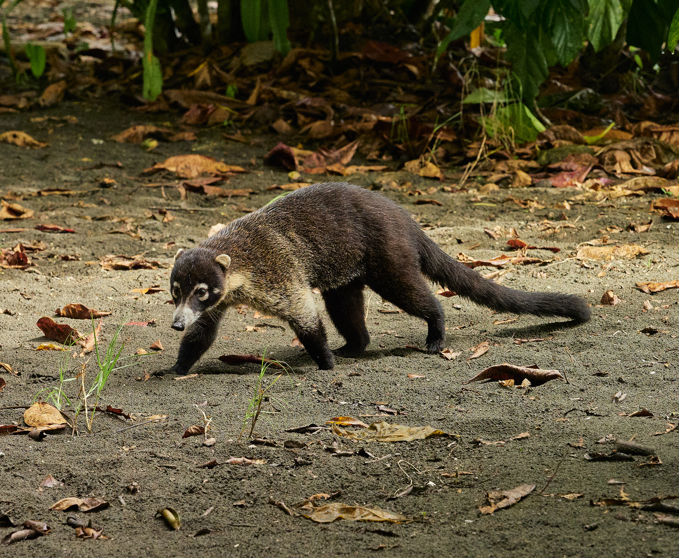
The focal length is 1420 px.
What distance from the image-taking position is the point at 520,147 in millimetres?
15602

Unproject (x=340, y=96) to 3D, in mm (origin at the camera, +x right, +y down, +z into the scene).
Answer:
(10, -2271, 17594)

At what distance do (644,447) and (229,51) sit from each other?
1513cm

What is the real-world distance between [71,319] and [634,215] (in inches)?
208

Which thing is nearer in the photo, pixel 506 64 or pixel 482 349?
pixel 482 349

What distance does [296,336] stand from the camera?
9336mm

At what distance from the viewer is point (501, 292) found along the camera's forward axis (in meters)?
8.98

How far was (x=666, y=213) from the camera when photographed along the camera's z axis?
11906 mm

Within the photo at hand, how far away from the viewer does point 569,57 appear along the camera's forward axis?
13.2 metres

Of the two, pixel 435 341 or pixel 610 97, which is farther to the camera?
pixel 610 97

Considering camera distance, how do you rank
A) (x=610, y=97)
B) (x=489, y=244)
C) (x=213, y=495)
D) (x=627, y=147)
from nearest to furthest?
(x=213, y=495)
(x=489, y=244)
(x=627, y=147)
(x=610, y=97)

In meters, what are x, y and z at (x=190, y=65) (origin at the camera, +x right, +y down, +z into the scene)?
(-2.03, -2.90, 19.27)

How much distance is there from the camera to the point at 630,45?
51.1ft

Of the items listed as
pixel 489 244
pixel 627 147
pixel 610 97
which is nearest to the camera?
pixel 489 244

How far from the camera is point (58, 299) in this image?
999 cm

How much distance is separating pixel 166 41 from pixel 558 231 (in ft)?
32.3

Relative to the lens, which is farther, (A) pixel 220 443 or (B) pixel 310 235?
(B) pixel 310 235

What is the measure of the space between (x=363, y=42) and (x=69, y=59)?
4805mm

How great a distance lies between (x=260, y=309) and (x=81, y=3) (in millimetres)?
19994

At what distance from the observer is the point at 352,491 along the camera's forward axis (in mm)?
5152

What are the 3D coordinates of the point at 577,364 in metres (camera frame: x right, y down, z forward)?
(1.26, 0.45, 7.46)

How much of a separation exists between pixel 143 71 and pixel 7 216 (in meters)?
7.07

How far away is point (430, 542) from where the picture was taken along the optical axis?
4344 mm
